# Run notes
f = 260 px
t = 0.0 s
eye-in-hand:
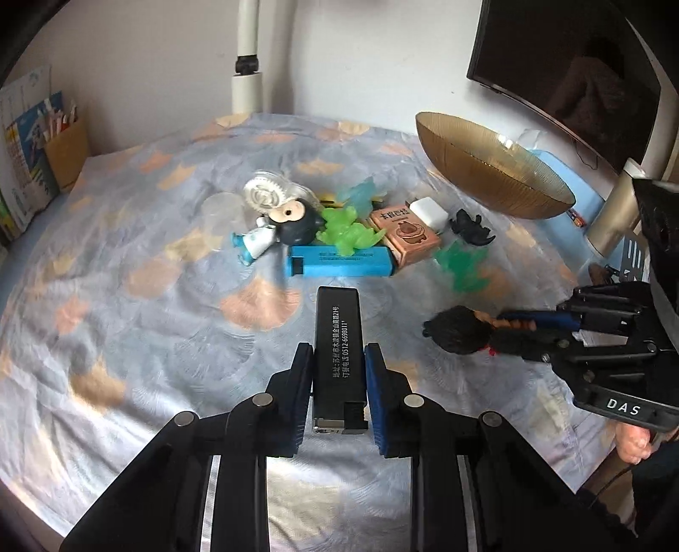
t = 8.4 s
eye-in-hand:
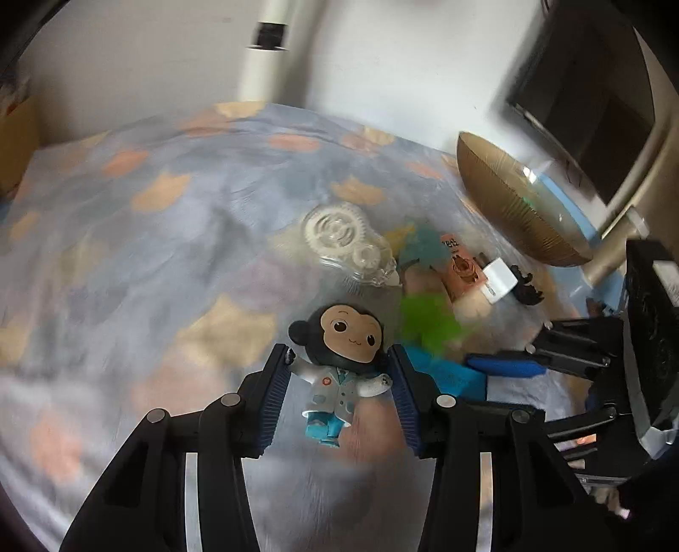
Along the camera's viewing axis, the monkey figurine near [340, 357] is 10.6 centimetres out.
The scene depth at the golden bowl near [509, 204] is 21.6 centimetres.
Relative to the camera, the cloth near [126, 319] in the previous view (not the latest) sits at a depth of 14.8 centimetres.
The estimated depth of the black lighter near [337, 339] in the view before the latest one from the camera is 12.1 centimetres.
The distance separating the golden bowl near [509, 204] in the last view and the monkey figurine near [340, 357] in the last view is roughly 23.6 centimetres.
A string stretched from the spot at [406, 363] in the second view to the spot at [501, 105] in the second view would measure 54.1 centimetres.
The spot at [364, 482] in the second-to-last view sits 10.7 centimetres from the camera.
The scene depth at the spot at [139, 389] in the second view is 9.8 centimetres.
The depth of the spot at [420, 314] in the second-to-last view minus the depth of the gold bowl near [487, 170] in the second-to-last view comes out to -3.6 centimetres.
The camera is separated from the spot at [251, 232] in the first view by 18.7 centimetres.
